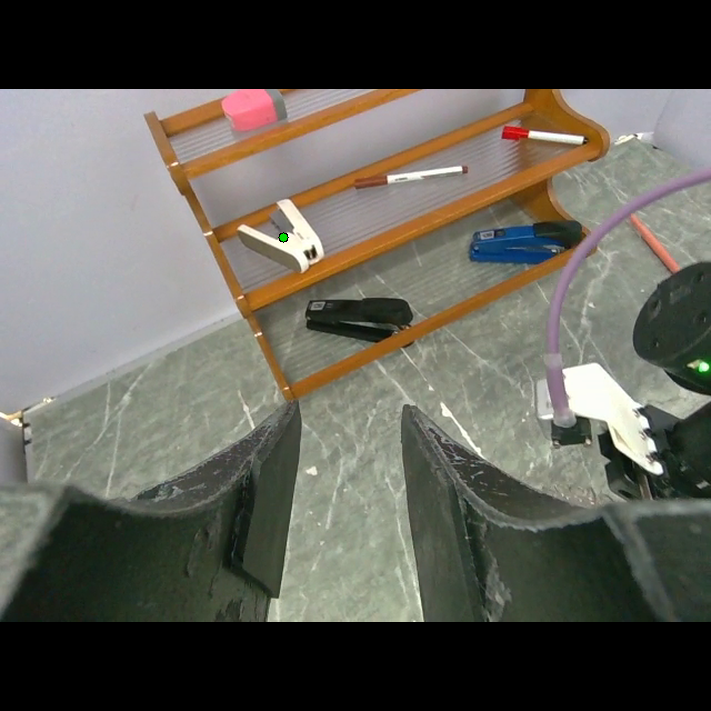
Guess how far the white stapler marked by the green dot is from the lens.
474 millimeters.

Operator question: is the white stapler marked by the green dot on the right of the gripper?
No.

